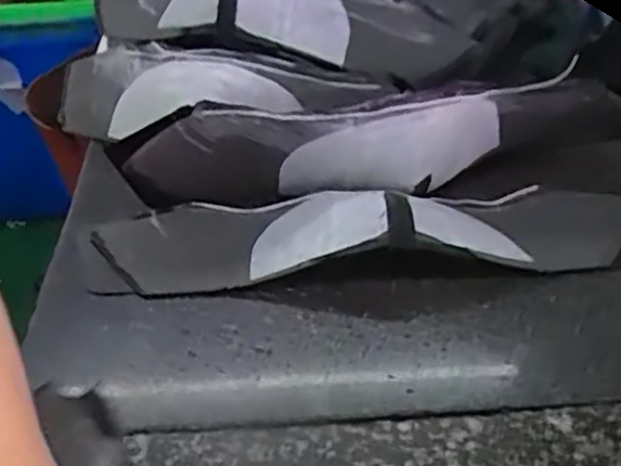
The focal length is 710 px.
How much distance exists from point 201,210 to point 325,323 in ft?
0.380

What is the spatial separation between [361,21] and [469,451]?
12.15 inches

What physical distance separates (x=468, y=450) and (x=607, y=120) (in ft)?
0.757

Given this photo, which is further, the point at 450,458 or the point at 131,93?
the point at 131,93

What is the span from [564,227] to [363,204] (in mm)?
120

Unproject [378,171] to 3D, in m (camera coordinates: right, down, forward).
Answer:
(0.039, -0.035, 0.405)

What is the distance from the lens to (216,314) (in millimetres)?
353

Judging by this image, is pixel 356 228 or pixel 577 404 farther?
pixel 356 228

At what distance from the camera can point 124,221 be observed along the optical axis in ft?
1.341

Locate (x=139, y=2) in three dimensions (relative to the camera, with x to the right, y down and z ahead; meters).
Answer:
(-0.140, -0.189, 0.580)

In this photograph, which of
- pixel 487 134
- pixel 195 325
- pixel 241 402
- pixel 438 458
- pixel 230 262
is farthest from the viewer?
pixel 487 134

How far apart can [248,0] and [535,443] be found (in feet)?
1.155

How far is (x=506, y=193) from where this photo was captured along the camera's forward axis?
16.78 inches

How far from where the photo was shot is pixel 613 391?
1.014ft

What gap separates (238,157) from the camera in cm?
41.1

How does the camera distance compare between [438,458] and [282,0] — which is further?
[282,0]

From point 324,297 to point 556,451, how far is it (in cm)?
13.3

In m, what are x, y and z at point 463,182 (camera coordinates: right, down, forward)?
(0.094, -0.031, 0.433)

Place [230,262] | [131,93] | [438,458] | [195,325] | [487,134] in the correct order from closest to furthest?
[438,458] < [195,325] < [230,262] < [487,134] < [131,93]

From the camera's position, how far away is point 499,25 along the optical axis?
1.525 ft

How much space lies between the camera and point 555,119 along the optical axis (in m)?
0.422

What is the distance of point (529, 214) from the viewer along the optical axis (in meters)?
0.410

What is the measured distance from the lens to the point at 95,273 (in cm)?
38.2
